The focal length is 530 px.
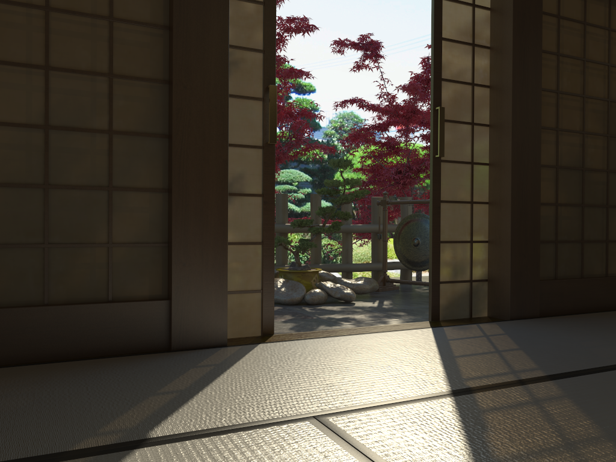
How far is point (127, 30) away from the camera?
2390 mm

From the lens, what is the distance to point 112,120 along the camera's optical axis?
236 centimetres

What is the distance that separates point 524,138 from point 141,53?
7.51 feet

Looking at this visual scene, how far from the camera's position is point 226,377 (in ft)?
6.45

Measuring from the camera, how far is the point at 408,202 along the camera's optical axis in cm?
546

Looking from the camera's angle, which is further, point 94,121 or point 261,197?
point 261,197

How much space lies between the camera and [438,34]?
3.25 m

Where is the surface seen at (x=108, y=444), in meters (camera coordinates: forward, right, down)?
(1.36, -0.51, 0.54)

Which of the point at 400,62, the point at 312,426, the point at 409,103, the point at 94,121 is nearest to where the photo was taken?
the point at 312,426

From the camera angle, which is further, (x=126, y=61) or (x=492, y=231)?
(x=492, y=231)

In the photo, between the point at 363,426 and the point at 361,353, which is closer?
the point at 363,426

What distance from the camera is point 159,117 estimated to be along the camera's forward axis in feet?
8.05

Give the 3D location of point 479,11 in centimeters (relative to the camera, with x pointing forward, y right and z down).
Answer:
(340, 109, -140)

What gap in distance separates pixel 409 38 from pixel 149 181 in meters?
8.58

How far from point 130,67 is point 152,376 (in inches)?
53.5

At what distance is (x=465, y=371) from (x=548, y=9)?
8.70ft

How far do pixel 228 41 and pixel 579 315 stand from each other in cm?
272

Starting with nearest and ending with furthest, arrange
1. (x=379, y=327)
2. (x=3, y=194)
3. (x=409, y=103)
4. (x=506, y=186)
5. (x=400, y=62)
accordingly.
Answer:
1. (x=3, y=194)
2. (x=379, y=327)
3. (x=506, y=186)
4. (x=409, y=103)
5. (x=400, y=62)

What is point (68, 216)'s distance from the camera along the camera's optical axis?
90.4 inches

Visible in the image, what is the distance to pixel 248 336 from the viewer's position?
2.76 metres

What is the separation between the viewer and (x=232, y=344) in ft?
8.38

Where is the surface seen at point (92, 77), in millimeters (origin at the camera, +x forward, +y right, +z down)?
(2329, -942, -669)

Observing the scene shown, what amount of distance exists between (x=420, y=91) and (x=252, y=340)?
4.89 meters
